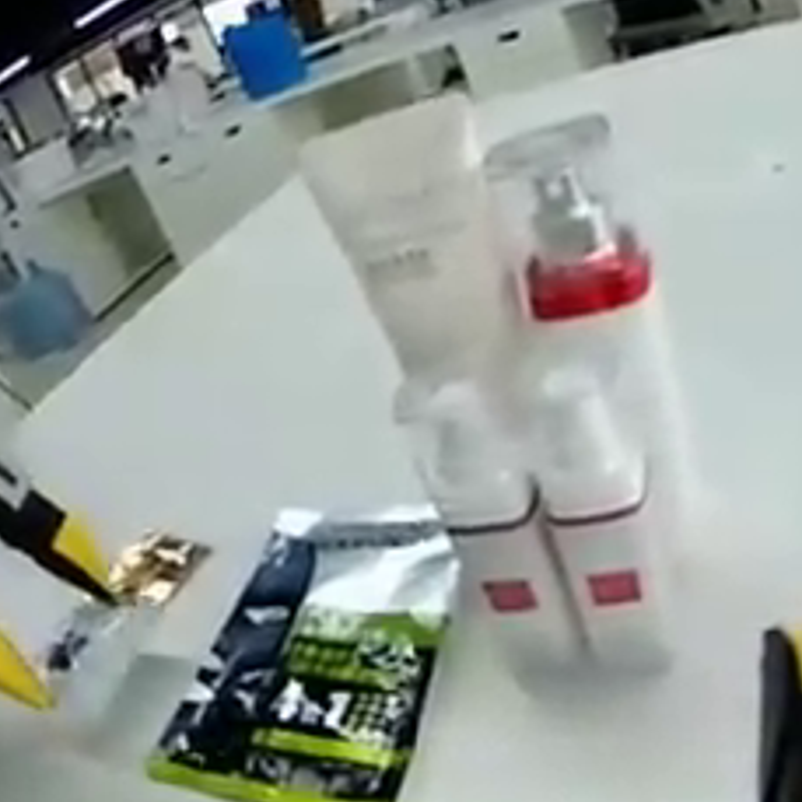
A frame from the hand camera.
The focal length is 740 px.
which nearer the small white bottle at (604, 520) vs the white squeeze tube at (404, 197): the small white bottle
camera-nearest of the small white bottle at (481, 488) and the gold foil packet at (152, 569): the small white bottle
